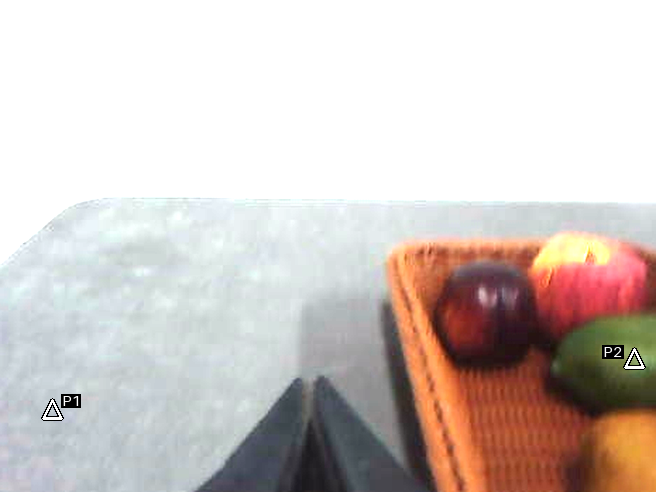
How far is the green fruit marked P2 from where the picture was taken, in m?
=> 0.343m.
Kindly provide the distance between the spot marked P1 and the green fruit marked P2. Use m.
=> 0.328m.
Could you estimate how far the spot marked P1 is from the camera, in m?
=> 0.378m.
